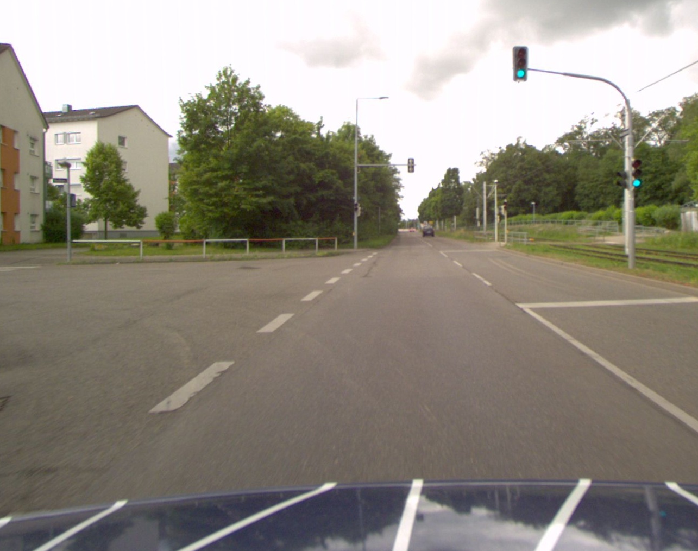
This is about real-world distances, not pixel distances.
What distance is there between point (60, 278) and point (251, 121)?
17.4 meters

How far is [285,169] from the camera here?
31.0 m

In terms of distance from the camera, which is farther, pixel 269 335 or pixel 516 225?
pixel 516 225

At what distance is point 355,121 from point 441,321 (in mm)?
43430

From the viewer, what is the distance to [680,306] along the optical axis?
8543 millimetres

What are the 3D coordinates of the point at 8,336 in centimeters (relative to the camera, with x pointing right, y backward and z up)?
(-538, -901, -94)

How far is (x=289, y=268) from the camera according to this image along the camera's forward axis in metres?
20.2

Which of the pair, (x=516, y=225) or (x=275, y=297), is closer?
(x=275, y=297)

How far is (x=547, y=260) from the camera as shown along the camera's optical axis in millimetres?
18990

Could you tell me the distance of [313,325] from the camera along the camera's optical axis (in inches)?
339

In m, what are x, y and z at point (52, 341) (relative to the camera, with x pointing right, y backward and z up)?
(-4.44, -8.48, -0.97)

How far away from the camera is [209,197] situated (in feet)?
98.3

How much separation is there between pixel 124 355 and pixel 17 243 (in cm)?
3409

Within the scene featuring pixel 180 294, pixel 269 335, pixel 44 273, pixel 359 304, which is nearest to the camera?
pixel 269 335

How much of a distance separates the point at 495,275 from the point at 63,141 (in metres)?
59.2

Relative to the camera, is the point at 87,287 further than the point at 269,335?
Yes

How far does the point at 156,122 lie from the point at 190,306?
57867mm

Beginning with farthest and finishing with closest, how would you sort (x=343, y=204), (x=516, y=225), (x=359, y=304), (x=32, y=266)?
(x=516, y=225) > (x=343, y=204) > (x=32, y=266) > (x=359, y=304)

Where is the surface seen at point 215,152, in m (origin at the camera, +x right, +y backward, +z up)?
(-7.22, -28.64, 6.94)

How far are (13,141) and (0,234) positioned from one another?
628cm

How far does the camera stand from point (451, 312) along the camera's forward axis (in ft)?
30.2

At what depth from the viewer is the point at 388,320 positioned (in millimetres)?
8809

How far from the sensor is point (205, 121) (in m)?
28.3
